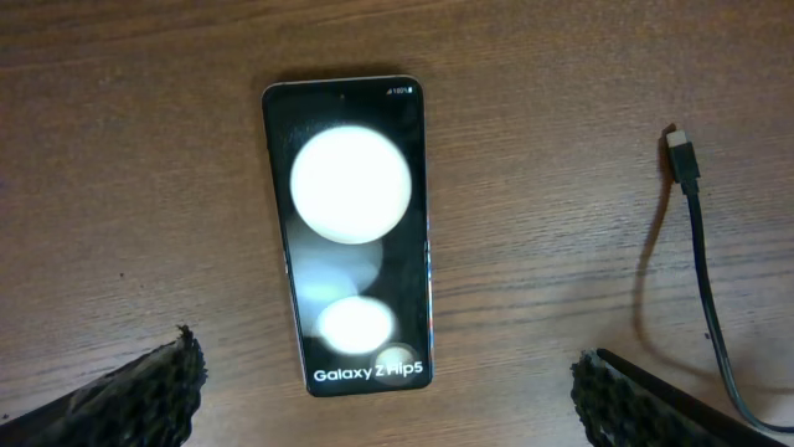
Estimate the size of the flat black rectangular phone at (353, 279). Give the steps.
Actual size ≈ 16.5 cm
Opposite edges: (341, 80), (361, 392)
Size in the image = √((361 − 341)² + (392 − 80)²) = 313 px
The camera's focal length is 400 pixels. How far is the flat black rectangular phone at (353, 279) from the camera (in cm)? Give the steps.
Depth = focal length × actual size ÷ size in the image = 400 × 16.5 ÷ 313 = 21.1 cm
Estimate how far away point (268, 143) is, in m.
0.184
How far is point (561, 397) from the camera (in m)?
0.241
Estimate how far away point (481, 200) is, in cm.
20.3
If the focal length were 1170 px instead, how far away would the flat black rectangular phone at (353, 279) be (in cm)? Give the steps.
Depth = focal length × actual size ÷ size in the image = 1170 × 16.5 ÷ 313 = 61.7 cm
